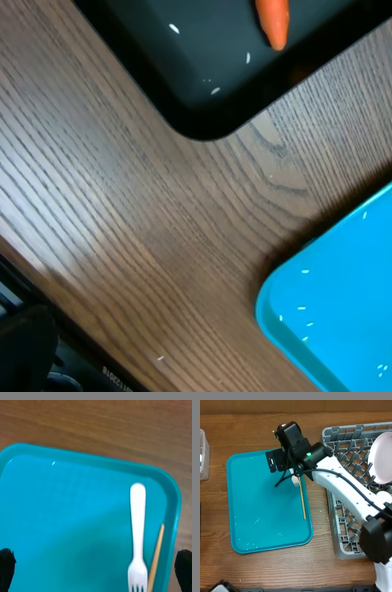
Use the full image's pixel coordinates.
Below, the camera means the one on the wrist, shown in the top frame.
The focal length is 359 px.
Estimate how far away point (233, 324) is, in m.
0.30
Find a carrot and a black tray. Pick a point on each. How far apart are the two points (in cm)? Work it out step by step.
Carrot: at (274, 20), depth ≈ 19.1 cm
Black tray: at (202, 66), depth ≈ 21.0 cm
Offset across the image ≈ 4.4 cm
Depth offset = 21.0 - 19.1 = 1.9 cm
Distance = √(offset across the image² + depth offset²) = √(4.4² + 1.9²) = 4.8 cm
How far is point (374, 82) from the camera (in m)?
0.23
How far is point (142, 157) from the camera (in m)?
0.23
